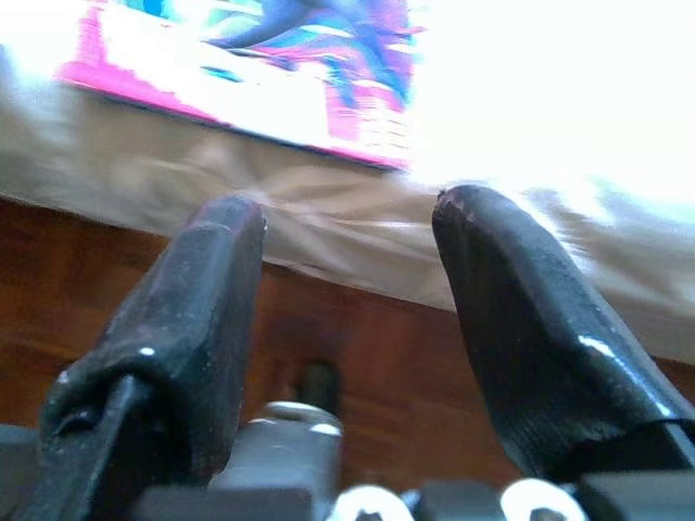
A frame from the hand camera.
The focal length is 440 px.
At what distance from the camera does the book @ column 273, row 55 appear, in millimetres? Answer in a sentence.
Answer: The distance from the camera to the book @ column 273, row 55 is 269 mm.
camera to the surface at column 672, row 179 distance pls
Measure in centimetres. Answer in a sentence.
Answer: The estimated depth of the surface at column 672, row 179 from the camera is 28.8 cm.
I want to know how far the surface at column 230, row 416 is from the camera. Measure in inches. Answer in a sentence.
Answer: Looking through the camera, the surface at column 230, row 416 is about 2.8 in away.
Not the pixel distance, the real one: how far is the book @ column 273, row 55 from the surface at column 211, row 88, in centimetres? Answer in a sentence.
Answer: The Euclidean distance from the book @ column 273, row 55 to the surface at column 211, row 88 measures 4.3 cm.
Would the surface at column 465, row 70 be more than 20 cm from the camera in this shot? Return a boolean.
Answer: True
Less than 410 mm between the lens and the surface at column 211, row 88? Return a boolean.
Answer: True
